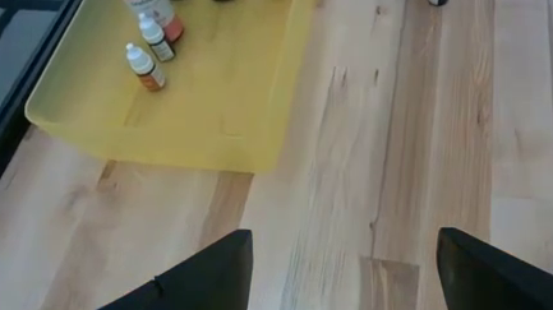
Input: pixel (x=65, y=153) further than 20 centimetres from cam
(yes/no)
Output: yes
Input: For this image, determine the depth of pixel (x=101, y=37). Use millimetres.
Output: approx. 395 millimetres
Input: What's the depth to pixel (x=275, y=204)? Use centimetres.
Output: approx. 31.1 centimetres
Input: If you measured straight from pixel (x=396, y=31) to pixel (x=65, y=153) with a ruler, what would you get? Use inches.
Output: approx. 12.3 inches
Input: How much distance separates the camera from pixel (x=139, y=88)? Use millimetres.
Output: approx. 396 millimetres
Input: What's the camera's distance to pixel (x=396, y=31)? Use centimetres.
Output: approx. 36.9 centimetres
